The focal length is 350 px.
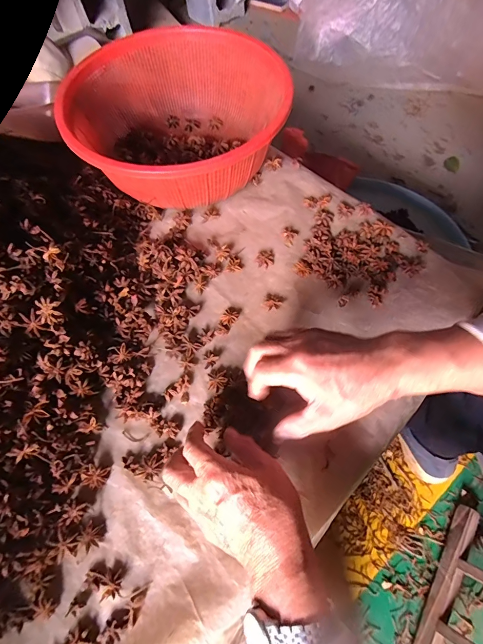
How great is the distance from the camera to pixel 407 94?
4.390 ft

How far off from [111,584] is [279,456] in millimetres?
209

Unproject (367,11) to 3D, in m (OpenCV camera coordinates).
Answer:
(0.472, -1.164, 1.328)

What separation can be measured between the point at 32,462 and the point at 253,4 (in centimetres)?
211.4

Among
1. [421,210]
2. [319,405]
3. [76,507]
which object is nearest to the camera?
[319,405]

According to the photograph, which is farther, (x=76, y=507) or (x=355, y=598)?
(x=355, y=598)

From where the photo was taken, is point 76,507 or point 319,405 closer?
point 319,405

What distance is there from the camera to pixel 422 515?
2.413ft

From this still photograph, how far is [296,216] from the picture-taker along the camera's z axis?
0.551 meters

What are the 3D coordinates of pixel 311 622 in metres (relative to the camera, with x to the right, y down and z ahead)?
(0.049, 0.211, 0.249)

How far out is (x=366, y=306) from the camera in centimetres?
47.8

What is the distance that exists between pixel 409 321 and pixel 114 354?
0.385 m

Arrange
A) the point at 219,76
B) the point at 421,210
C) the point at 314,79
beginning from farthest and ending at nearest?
the point at 314,79, the point at 421,210, the point at 219,76

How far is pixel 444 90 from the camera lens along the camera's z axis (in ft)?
4.323

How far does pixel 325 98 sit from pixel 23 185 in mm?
1274

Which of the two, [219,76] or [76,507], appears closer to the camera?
[76,507]

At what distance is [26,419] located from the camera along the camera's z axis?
1.307ft

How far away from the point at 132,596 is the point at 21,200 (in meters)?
0.476

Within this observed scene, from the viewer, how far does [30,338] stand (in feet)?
1.388

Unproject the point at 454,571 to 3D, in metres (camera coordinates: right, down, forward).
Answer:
(0.397, 0.466, 0.660)

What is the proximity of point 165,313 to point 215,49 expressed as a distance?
470 mm

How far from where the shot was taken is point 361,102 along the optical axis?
4.363ft

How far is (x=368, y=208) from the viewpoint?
1.788 ft
